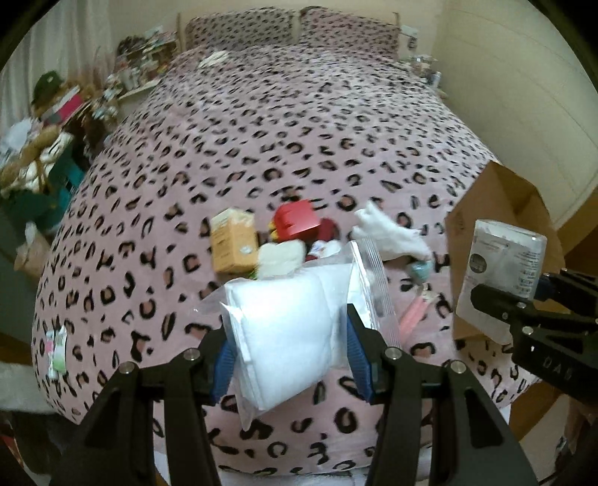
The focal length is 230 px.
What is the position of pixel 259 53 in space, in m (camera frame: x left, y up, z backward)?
(0.193, 1.117, -0.938)

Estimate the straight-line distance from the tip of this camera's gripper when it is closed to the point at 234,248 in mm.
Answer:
179

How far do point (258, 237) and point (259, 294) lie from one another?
0.26m

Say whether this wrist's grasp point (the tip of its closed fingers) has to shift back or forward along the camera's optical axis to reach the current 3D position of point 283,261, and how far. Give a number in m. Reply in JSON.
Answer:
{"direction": "forward", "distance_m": 0.171}

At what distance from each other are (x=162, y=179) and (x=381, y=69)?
1253mm

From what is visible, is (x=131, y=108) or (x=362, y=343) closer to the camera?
(x=362, y=343)

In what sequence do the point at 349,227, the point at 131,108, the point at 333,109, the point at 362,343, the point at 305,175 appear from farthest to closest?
the point at 131,108
the point at 333,109
the point at 305,175
the point at 349,227
the point at 362,343

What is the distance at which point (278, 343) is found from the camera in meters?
0.09

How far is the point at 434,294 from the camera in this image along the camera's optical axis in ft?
1.03

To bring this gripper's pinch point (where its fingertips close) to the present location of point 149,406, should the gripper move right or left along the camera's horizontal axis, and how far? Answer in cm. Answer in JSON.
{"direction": "left", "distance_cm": 5.1}

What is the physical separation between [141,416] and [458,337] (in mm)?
384

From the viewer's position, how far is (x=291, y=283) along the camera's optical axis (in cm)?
10.6

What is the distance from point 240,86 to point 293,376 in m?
0.89

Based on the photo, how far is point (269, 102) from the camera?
0.57m

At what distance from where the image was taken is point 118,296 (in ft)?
0.96

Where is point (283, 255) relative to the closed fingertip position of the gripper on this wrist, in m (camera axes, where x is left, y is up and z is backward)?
(0.012, 0.028, -0.175)

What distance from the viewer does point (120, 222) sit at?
34.9 cm

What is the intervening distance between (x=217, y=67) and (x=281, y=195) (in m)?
1.02

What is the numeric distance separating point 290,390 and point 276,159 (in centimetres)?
41.9

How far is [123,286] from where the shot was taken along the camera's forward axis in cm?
30.1

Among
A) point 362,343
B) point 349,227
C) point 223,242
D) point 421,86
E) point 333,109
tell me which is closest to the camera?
point 362,343

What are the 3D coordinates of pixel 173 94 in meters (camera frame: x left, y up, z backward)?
(0.493, 0.641, -0.690)

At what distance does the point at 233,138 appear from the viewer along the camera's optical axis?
1.551ft

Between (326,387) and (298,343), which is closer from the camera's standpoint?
(298,343)

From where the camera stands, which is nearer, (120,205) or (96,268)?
(96,268)

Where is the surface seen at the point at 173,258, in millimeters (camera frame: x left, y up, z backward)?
(187, -14, -326)

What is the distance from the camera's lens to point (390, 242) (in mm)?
303
